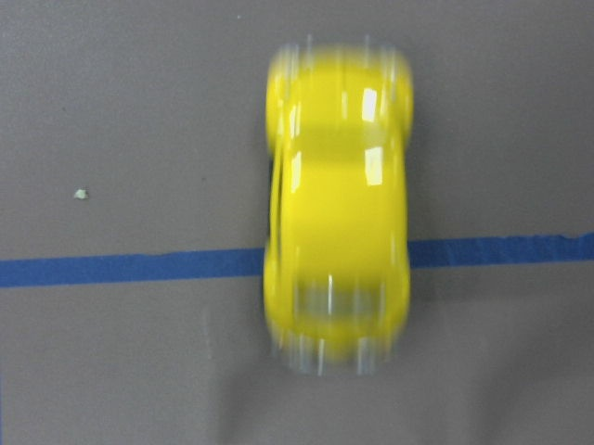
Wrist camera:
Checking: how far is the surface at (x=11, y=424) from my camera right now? 155 mm
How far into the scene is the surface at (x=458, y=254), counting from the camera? 157 mm
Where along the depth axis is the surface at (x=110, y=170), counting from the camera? 160 mm
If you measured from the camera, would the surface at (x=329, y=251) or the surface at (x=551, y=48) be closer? The surface at (x=329, y=251)
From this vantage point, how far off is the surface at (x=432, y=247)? 157 mm
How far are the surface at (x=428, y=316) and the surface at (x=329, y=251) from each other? 57 mm
